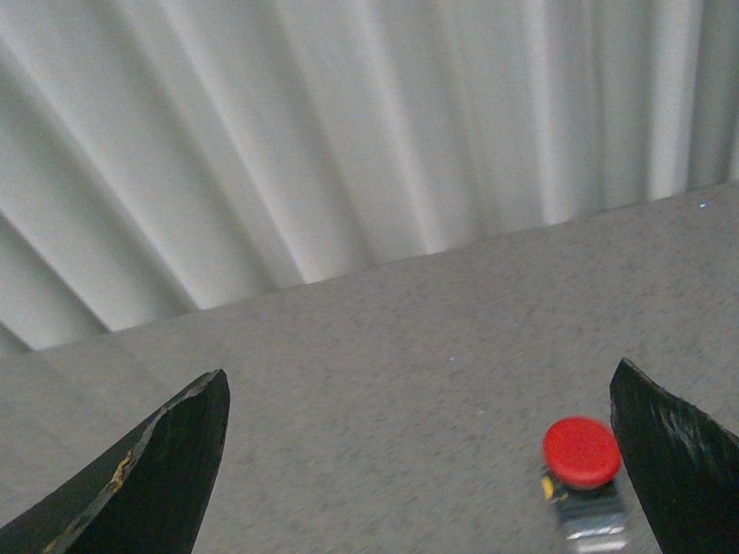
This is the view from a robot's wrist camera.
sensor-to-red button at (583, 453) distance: 242mm
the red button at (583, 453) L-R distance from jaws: 105mm to the right
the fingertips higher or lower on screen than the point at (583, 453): higher
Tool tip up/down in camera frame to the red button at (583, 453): down
